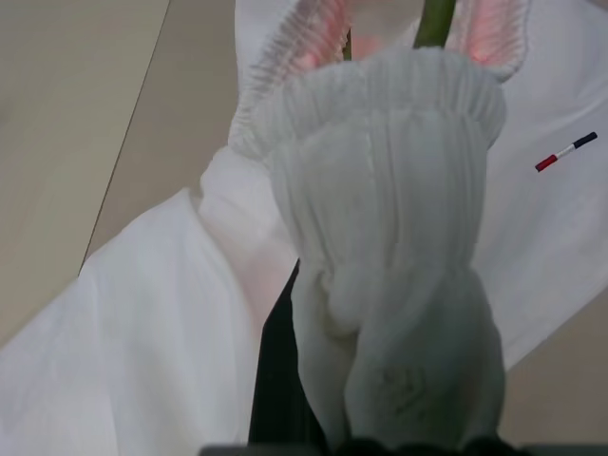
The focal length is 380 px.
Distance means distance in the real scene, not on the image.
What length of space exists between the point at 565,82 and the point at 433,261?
0.192 m

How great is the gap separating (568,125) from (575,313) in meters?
0.096

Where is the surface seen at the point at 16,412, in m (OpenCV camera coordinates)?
(-0.169, 0.109, 0.217)

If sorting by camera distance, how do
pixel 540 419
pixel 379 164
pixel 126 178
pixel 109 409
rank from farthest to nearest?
1. pixel 126 178
2. pixel 109 409
3. pixel 540 419
4. pixel 379 164

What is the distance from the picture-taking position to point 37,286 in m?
0.254

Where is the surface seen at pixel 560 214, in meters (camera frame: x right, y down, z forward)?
(0.118, -0.006, 0.168)

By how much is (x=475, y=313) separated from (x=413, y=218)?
19 millimetres

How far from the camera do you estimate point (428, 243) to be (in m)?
0.066

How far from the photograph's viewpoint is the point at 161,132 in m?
0.279

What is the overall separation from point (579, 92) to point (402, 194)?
0.188 metres

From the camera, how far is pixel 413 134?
6.6 cm

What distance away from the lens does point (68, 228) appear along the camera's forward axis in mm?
268

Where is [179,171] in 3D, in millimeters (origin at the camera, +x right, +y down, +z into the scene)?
(-84, -39, 254)

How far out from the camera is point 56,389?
0.214 meters

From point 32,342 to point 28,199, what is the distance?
12.5cm

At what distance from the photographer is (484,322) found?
0.062 metres

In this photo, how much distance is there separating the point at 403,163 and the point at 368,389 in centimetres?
3.9

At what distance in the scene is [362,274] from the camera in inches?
2.58

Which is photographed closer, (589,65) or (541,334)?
(541,334)

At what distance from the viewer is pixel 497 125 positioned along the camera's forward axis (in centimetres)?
7.3

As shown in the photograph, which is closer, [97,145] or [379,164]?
[379,164]

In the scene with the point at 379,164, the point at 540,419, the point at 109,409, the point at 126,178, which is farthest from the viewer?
the point at 126,178

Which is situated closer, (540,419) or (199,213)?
(540,419)
